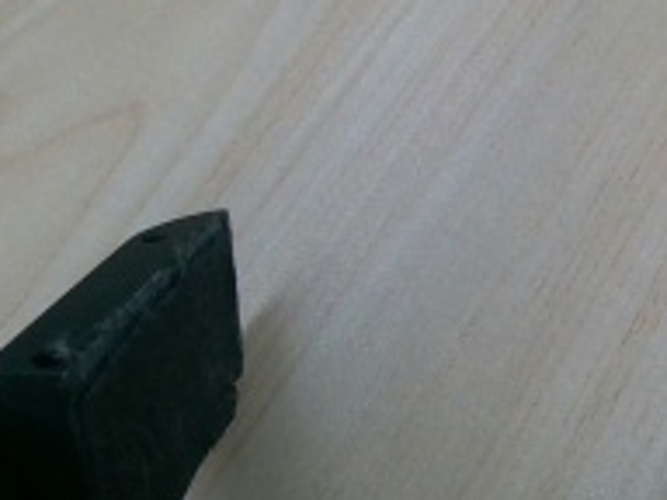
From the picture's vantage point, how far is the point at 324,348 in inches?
4.31

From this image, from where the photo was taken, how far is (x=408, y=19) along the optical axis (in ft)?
0.432

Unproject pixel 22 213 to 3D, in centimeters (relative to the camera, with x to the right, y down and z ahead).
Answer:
(-4.7, -0.6, 12.6)

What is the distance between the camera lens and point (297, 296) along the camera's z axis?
0.113m

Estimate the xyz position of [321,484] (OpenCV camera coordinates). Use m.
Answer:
(-0.001, 0.030, 0.102)

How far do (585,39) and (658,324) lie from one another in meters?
0.052

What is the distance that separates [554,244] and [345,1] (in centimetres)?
5.9

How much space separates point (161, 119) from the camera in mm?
130

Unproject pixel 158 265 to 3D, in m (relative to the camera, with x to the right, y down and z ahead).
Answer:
(-0.017, 0.001, 0.078)

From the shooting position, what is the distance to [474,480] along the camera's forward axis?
0.324ft

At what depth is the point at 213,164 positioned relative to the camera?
12.5 cm

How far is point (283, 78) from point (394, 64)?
0.062 feet

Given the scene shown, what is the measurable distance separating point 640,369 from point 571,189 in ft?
0.098

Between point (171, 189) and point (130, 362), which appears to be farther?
point (171, 189)

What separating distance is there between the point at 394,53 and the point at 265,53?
22 millimetres

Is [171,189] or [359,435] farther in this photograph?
[171,189]

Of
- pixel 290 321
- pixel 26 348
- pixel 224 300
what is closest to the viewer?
pixel 26 348

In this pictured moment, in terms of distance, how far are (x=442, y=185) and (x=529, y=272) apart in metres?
0.020

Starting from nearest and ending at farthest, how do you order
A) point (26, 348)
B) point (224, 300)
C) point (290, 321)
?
point (26, 348) → point (224, 300) → point (290, 321)

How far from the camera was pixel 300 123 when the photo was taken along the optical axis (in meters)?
0.126

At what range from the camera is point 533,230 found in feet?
0.366

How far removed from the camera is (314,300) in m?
0.113
